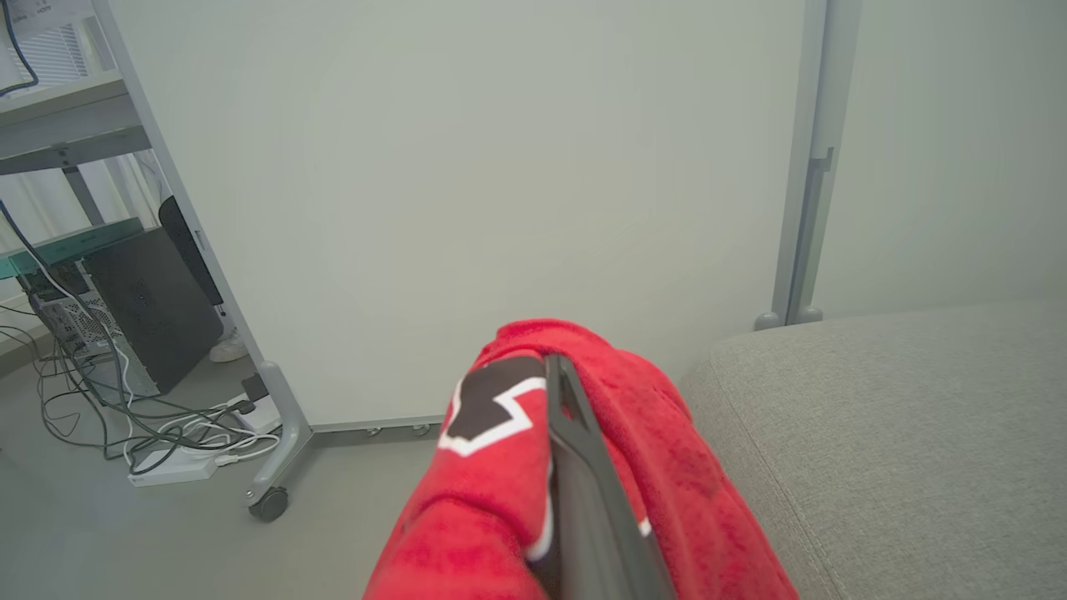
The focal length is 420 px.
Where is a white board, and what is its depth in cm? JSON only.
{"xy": [464, 165], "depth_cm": 61.8}
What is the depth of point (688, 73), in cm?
56.0
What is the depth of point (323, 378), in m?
0.790
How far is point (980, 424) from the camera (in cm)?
25.4
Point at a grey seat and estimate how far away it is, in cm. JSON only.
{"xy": [884, 419], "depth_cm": 28.0}
